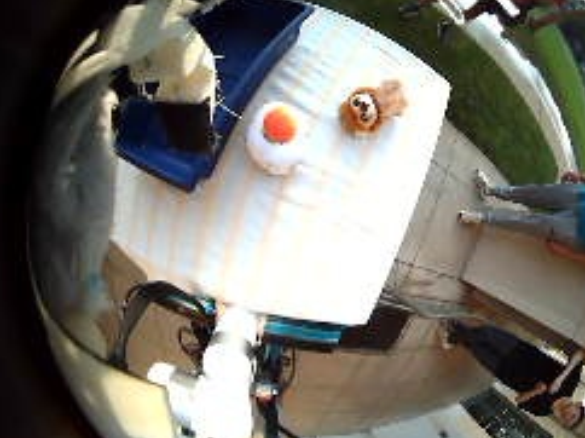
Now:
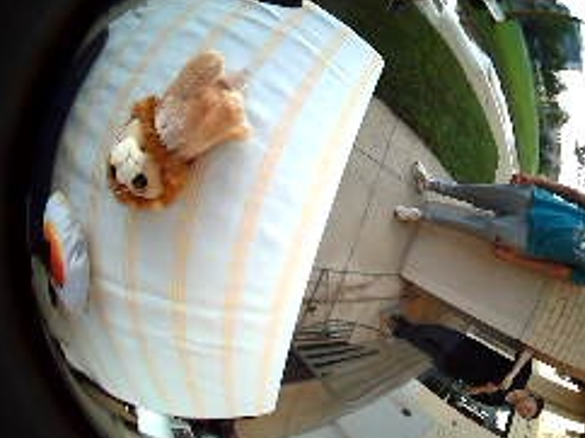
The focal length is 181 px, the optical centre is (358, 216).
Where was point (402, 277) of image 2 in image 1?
[463, 280]
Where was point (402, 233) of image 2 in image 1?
[465, 236]
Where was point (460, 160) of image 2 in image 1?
[518, 169]
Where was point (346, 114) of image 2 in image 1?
[436, 102]
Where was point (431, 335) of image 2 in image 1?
[488, 338]
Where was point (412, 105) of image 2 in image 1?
[469, 119]
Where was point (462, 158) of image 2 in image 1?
[520, 166]
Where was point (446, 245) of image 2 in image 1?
[506, 248]
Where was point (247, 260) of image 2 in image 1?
[391, 162]
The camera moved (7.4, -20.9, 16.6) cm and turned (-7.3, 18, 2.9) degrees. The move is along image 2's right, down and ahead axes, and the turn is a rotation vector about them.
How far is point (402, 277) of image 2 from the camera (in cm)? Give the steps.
In image 1: (463, 280)
Lens distortion: too large to triangulate
Estimated depth ≈ 167.6 cm
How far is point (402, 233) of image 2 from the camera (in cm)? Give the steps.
In image 1: (465, 236)
Lens distortion: too large to triangulate
Estimated depth ≈ 154.9 cm
